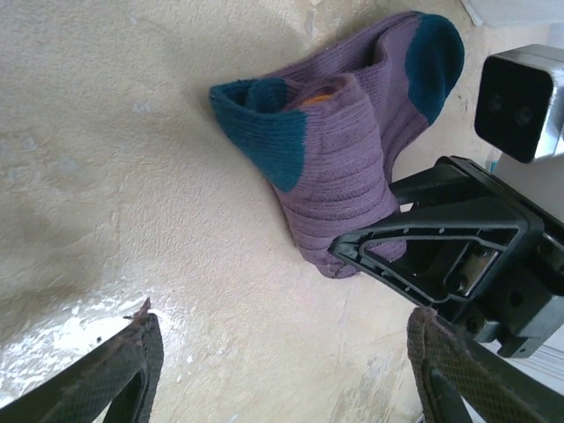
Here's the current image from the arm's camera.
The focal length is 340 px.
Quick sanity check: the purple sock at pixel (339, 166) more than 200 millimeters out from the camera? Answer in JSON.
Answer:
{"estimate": false}
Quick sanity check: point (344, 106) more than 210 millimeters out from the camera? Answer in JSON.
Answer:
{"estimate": false}
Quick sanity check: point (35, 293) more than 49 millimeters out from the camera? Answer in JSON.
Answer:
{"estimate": true}
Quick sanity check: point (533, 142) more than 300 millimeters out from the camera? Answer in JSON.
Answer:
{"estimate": false}
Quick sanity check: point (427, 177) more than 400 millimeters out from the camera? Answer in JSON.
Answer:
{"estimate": false}
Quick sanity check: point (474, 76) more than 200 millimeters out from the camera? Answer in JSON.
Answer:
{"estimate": true}
